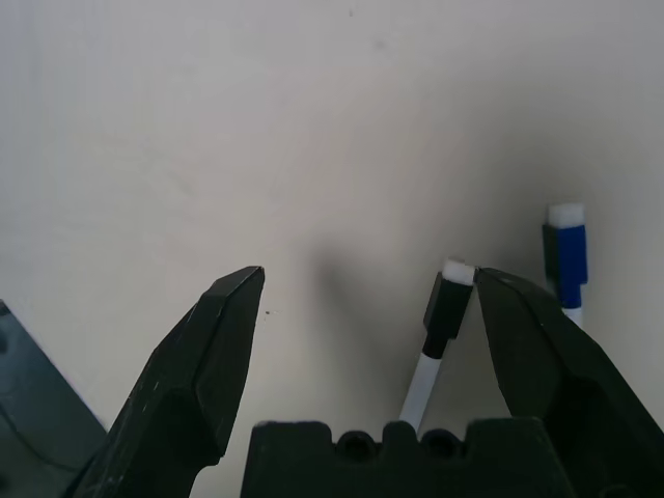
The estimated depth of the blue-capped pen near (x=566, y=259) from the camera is 15 cm.
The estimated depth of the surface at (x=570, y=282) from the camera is 15 cm.
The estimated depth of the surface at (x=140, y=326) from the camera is 17 cm.
